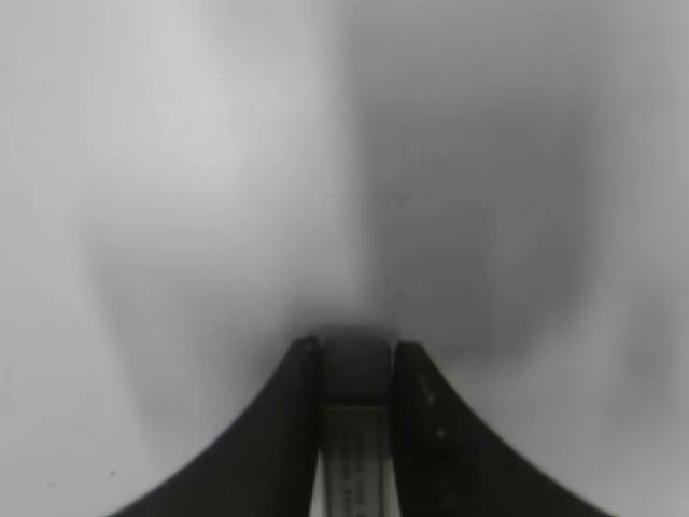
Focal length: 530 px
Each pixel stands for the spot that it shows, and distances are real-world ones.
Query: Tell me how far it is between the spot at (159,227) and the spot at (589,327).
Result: 3.9 in
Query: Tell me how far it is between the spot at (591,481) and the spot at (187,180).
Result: 5.1 in
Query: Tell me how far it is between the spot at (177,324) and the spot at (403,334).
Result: 2.1 in
